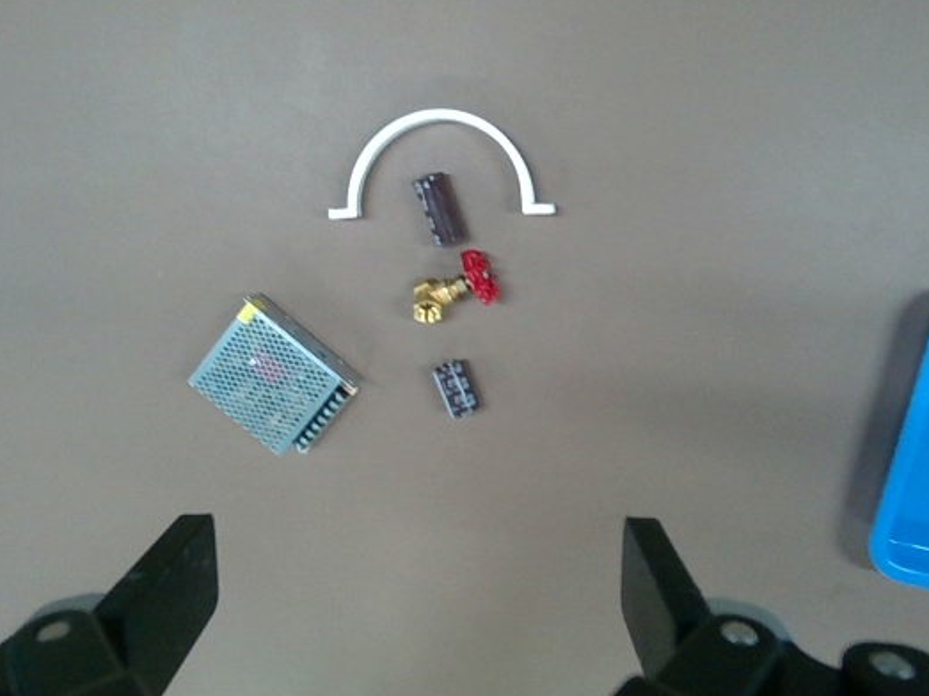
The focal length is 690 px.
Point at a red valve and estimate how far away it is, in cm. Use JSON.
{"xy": [478, 277], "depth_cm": 58.8}
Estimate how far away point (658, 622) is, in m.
0.123
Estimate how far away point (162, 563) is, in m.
0.126
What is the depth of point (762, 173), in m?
0.596
